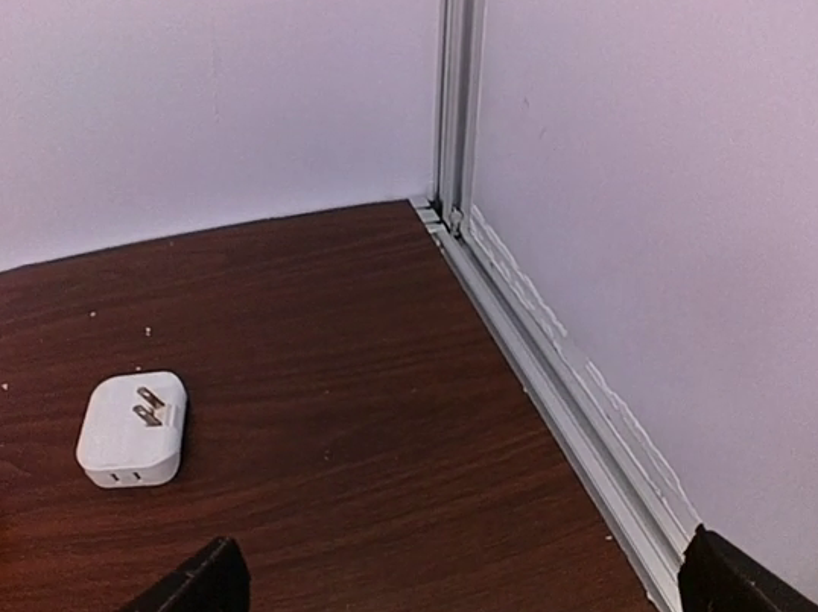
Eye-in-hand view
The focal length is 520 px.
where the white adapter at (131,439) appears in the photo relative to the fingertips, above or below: Above.
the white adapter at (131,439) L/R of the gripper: Left.
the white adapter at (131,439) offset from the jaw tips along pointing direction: 10.4 centimetres.
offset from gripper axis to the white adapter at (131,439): Left: 16.2 centimetres, down: 6.2 centimetres.
